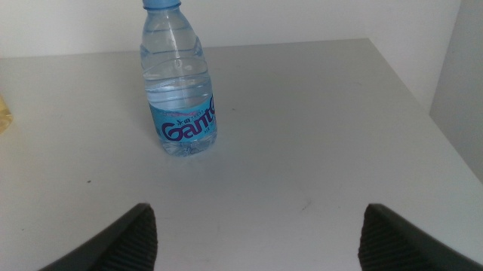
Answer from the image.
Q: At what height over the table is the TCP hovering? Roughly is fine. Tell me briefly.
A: The tips are 0.13 metres up.
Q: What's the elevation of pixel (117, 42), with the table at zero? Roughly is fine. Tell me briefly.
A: It's 0.02 metres up.
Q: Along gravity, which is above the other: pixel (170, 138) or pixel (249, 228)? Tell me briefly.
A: Pixel (170, 138) is higher.
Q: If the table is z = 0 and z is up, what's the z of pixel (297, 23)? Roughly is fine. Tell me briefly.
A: It's 0.04 metres up.
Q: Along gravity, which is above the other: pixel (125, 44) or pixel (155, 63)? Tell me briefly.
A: It's pixel (155, 63).
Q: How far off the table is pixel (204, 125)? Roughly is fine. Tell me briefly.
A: It's 0.04 metres up.
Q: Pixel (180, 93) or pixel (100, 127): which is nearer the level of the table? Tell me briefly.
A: It's pixel (100, 127).
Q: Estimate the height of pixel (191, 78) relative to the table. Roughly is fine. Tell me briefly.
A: Its height is 0.09 metres.
